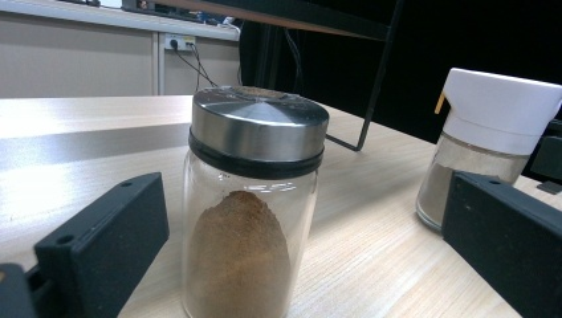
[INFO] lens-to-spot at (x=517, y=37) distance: 90.5 centimeters
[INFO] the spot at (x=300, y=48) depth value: 155.6 centimeters
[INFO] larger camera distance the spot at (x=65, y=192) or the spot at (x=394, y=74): the spot at (x=394, y=74)
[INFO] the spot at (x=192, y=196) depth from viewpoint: 13.0 centimeters
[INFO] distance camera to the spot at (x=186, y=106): 57.3 centimeters
